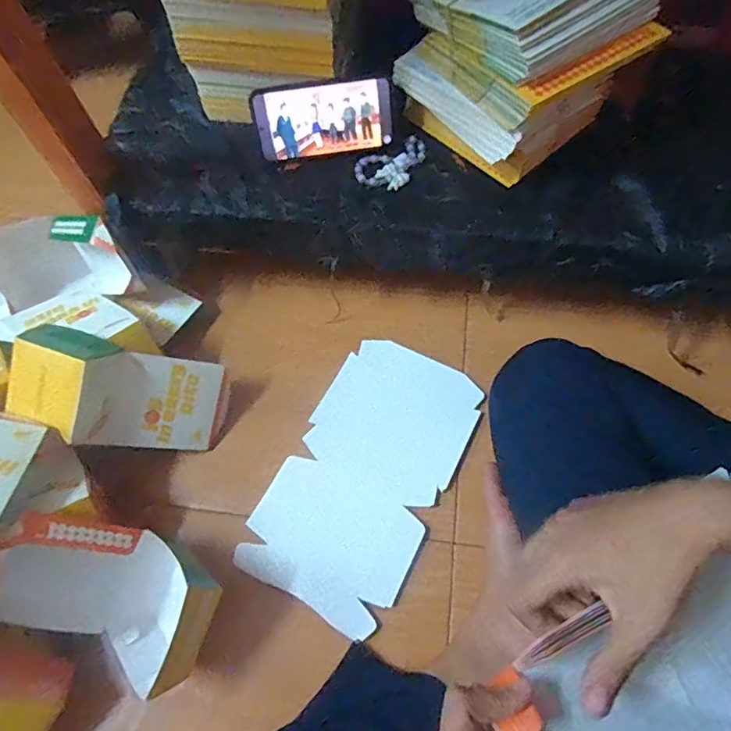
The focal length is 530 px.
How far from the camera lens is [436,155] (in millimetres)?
619

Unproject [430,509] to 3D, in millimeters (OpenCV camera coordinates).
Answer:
(74, 164, 600)

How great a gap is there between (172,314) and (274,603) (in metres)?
0.379

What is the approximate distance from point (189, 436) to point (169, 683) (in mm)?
254

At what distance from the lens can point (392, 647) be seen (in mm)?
540

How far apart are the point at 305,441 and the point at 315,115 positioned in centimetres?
37.9

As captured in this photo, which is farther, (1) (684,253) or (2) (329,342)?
(2) (329,342)

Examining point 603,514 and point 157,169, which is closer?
point 603,514

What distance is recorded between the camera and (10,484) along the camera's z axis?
0.482 meters

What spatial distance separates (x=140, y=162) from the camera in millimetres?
630

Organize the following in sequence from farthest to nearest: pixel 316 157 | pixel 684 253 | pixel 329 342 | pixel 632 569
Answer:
pixel 329 342
pixel 316 157
pixel 684 253
pixel 632 569

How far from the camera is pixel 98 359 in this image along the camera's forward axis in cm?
54.0

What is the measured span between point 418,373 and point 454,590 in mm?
254

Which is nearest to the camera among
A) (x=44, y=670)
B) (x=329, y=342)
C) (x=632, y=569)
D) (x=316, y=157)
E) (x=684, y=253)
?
(x=632, y=569)

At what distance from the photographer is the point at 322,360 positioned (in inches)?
27.43

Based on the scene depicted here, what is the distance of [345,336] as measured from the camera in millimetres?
711

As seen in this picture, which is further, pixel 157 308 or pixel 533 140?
pixel 157 308

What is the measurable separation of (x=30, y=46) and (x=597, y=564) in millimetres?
613

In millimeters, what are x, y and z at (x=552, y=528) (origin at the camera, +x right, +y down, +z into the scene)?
(127, 110, 357)

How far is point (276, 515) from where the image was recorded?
0.600m

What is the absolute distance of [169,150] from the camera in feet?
2.097

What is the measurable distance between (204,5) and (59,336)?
14.63 inches

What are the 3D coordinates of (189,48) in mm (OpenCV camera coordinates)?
(-194, -350, 579)
